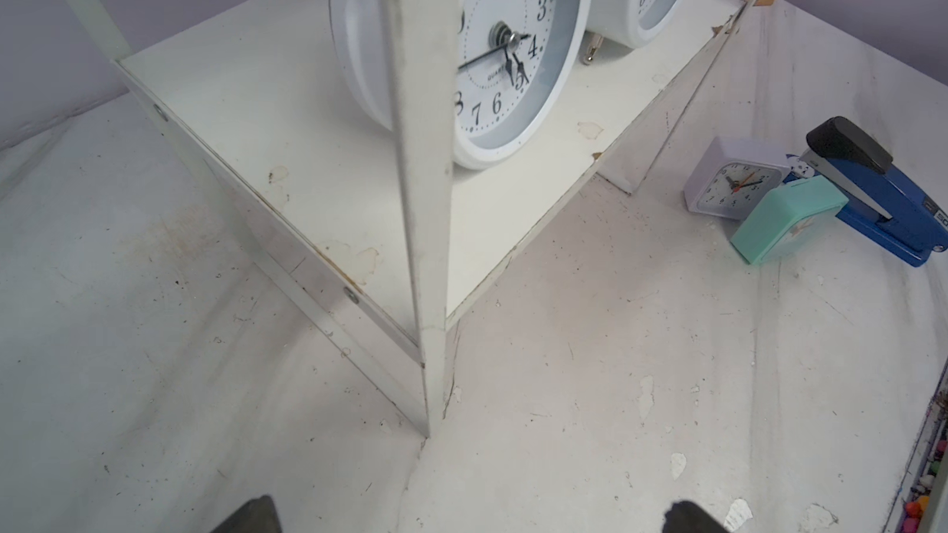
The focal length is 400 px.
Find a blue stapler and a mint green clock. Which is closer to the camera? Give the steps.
Blue stapler: at (892, 211), depth ~ 36.9 cm
Mint green clock: at (793, 211), depth ~ 31.4 cm
Compare the depths: 31.4 < 36.9
Closer: mint green clock
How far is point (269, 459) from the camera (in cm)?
26.8
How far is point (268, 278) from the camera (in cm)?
32.5
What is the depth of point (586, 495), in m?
0.271
